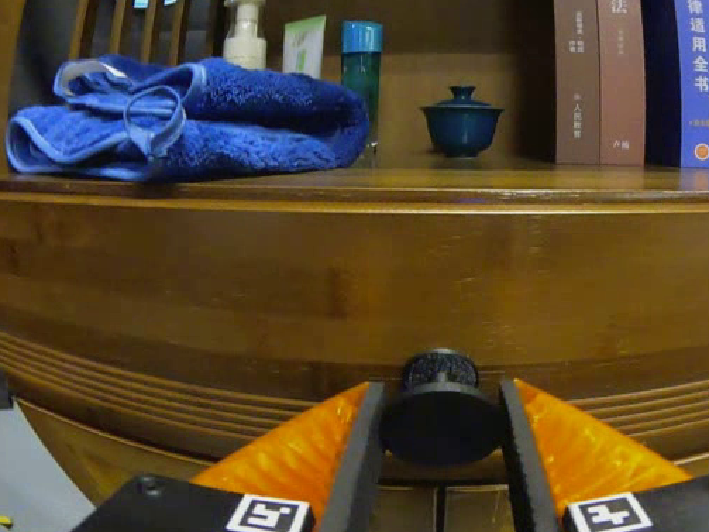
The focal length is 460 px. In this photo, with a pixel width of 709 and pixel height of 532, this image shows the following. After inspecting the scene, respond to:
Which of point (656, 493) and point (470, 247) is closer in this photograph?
point (656, 493)

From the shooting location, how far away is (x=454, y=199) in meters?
0.153

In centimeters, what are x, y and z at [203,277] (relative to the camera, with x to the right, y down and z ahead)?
(-5.7, 0.6, 17.0)

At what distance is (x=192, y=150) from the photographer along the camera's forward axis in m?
0.171

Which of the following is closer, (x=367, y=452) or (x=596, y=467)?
(x=596, y=467)

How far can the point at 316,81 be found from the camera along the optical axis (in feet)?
0.842

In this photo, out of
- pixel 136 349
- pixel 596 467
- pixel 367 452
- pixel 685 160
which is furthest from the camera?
pixel 685 160

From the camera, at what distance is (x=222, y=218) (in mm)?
162

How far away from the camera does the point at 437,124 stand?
1.210 feet

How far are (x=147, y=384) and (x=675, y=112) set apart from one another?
0.404m

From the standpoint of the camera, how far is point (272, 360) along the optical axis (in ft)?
0.575

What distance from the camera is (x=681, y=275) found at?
0.457 ft

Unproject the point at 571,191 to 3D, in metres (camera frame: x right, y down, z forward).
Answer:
(0.075, -0.029, 0.146)

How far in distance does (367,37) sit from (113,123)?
26.7 centimetres

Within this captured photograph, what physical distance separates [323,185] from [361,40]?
0.894 feet

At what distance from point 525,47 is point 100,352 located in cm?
49.9

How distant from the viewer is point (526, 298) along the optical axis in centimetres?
15.3

